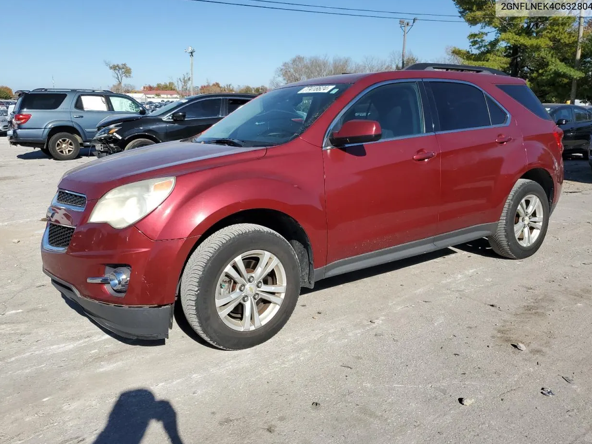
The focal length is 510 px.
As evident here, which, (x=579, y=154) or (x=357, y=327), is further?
(x=579, y=154)

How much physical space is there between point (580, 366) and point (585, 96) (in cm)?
2994

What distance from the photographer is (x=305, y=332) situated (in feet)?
11.8

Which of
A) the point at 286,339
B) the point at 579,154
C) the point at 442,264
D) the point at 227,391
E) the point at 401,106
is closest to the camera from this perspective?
the point at 227,391

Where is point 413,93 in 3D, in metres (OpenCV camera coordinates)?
(0.98, -1.07, 4.23)

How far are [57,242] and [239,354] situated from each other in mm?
1377

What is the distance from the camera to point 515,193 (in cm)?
481

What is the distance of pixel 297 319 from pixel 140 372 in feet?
3.97

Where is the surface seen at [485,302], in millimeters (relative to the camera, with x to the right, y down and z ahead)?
(1540, 651, 4108)

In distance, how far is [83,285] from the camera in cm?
304

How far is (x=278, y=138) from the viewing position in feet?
12.2

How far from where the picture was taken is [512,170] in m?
4.74

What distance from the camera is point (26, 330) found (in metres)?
3.65

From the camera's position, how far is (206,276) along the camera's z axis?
3000 millimetres

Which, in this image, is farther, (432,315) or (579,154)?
(579,154)

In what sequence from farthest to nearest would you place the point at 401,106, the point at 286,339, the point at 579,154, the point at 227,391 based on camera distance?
the point at 579,154
the point at 401,106
the point at 286,339
the point at 227,391

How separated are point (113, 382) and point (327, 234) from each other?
1.66 m

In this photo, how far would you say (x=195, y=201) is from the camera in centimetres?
301

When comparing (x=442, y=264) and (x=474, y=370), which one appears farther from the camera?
(x=442, y=264)

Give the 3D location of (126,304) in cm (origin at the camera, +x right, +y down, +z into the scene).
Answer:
(-98, 48, 294)

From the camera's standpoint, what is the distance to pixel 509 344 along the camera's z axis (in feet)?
11.1

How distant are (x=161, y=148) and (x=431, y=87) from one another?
7.63 feet

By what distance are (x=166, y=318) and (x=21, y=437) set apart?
0.91 meters
